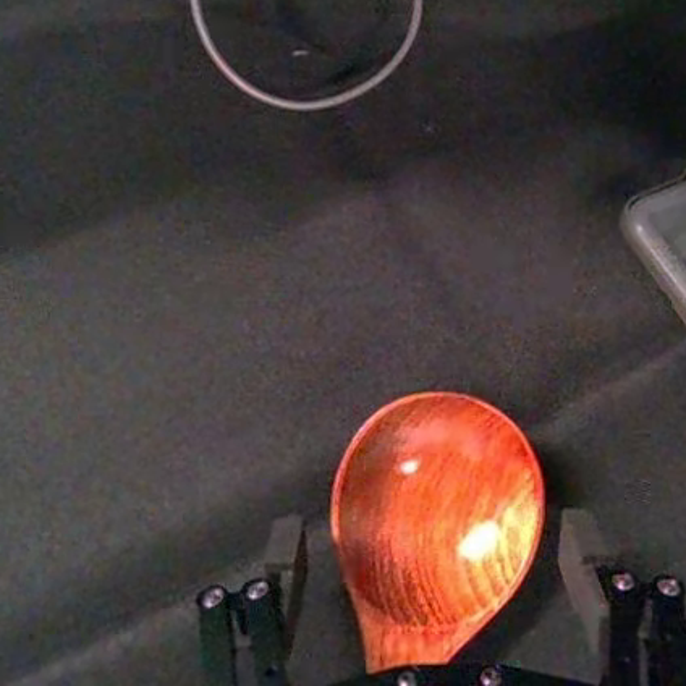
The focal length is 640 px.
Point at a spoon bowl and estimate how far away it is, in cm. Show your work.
Pixel: (440, 508)
Edge pixels: (408, 395), (471, 637)
Span in pixels = √((471 - 408)² + (637 - 395)²) = 250 px
Real span ≈ 6.9 cm
Distance = focal length · real span / span in pixels = 640 · 6.9 / 250 = 17.7 cm
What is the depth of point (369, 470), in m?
0.196
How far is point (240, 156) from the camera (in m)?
0.272
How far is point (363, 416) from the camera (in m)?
0.220
